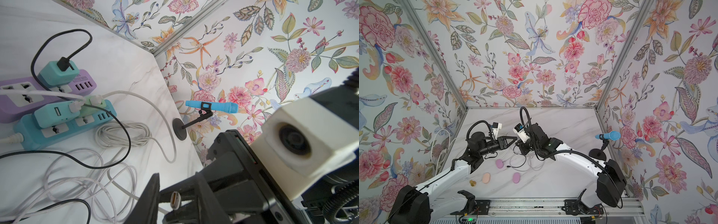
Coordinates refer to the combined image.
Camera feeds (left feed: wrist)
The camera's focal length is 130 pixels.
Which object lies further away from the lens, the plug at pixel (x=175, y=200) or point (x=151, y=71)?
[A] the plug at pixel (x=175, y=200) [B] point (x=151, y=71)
[B]
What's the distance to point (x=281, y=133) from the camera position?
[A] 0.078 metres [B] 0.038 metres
[A]
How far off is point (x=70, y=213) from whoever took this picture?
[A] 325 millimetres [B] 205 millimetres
[B]
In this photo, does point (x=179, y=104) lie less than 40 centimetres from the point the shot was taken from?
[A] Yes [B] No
[B]
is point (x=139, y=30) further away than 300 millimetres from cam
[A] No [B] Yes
[B]
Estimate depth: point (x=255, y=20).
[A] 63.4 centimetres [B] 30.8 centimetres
[A]
